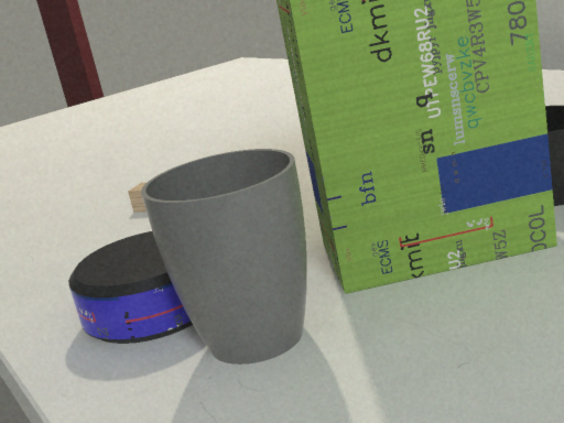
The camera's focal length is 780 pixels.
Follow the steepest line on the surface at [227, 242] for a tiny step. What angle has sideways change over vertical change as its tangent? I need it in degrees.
about 3 deg
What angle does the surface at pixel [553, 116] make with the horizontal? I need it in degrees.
about 89 deg
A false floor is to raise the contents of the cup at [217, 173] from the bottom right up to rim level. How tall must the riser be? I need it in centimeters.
about 8.6 cm
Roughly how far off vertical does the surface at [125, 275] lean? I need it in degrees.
about 90 deg
